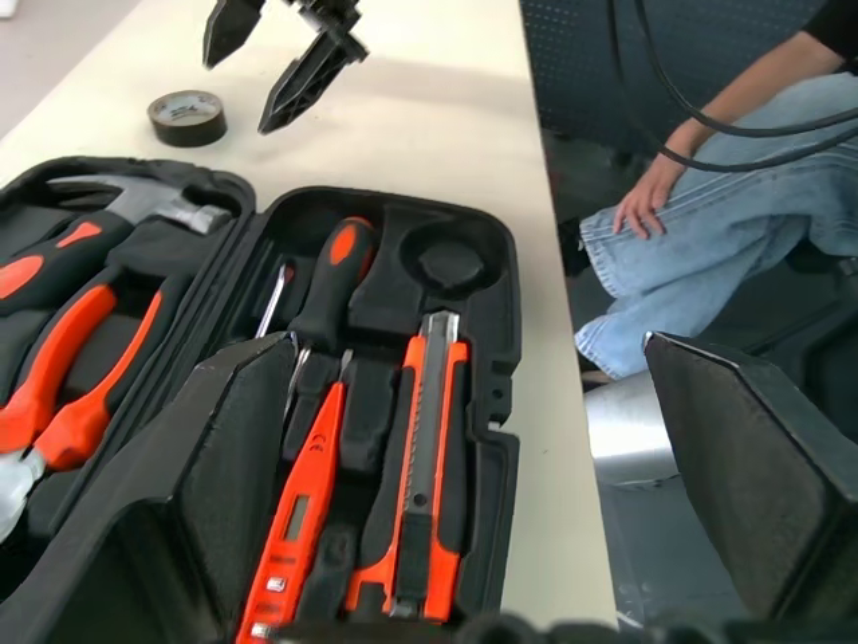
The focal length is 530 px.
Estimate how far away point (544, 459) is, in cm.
24.1
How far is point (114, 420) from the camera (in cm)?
20.7
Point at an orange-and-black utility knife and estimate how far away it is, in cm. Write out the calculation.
Pixel: (412, 544)
Edges: (385, 460), (466, 480)
Apparent span = √((466 - 385)² + (480 - 460)²) = 83 px
Real span ≈ 3.3 cm
Depth = focal length · real span / apparent span = 530 · 3.3 / 83 = 21.1 cm
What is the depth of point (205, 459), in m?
0.064
